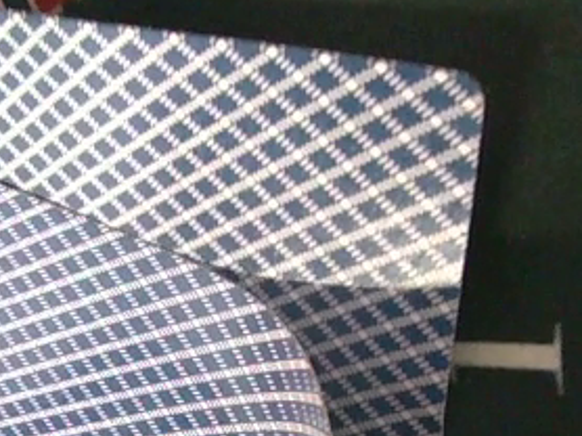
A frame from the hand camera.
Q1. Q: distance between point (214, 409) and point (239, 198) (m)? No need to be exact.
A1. about 0.03 m

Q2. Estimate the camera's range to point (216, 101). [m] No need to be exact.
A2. about 0.09 m

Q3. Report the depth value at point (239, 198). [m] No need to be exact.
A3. about 0.09 m

